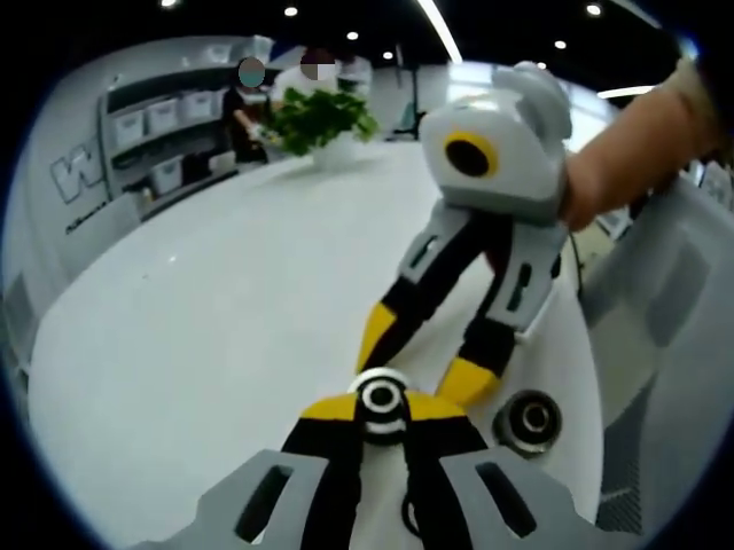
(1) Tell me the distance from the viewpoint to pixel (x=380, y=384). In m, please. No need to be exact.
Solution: 0.13 meters
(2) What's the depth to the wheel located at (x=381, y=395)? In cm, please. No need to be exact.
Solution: 12 centimeters
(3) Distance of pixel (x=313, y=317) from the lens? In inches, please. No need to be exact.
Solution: 8 inches
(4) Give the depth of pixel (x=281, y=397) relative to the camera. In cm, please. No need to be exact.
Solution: 14 centimeters
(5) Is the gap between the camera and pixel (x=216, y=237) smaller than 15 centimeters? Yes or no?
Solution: No
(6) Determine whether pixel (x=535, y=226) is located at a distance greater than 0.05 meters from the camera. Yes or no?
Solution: Yes
